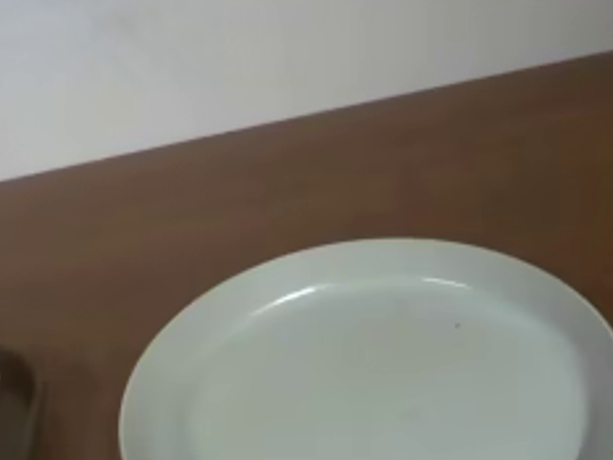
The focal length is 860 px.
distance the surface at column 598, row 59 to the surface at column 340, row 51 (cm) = 18
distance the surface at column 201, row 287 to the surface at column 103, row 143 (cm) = 21
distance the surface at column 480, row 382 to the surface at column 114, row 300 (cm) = 21
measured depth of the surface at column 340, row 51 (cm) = 60
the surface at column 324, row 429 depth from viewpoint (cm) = 34
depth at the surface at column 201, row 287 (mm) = 451
